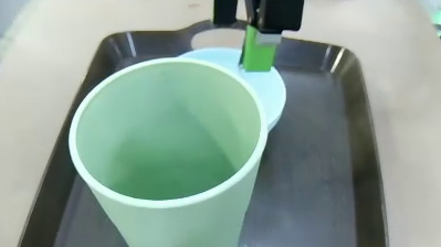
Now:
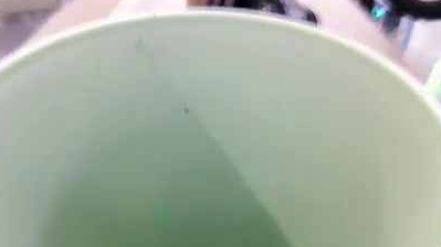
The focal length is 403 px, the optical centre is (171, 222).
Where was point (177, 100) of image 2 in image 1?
[159, 75]
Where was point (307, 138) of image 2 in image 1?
[232, 97]
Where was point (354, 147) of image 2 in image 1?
[252, 104]
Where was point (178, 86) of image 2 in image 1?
[159, 68]
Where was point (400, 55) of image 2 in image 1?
out of view
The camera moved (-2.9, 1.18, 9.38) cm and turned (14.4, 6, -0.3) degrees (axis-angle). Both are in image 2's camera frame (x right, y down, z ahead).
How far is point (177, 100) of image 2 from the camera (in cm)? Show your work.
Match in image 1: (159, 75)
Lens distortion: too large to triangulate
Depth ≈ 11.6 cm
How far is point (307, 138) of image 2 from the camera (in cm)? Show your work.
Match in image 1: (232, 97)
Lens distortion: too large to triangulate
Depth ≈ 10.7 cm
